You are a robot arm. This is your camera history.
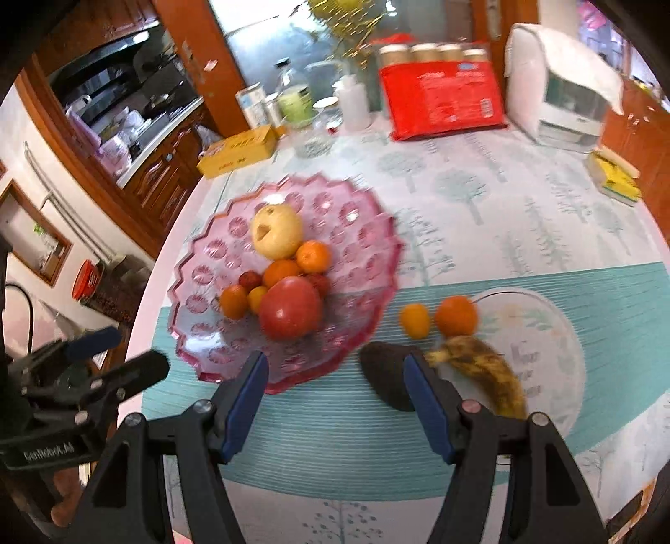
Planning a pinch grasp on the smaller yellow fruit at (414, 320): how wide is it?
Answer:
Approximately 31 mm.
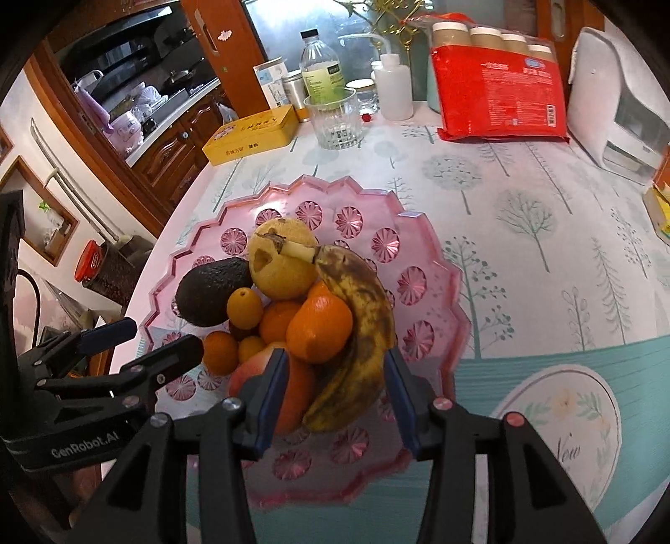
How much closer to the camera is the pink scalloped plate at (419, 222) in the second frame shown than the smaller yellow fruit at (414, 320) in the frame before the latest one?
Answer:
59 mm.
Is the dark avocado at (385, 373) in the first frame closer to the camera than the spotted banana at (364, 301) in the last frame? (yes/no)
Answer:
No.
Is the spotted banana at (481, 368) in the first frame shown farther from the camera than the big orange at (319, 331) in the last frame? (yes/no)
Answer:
Yes.
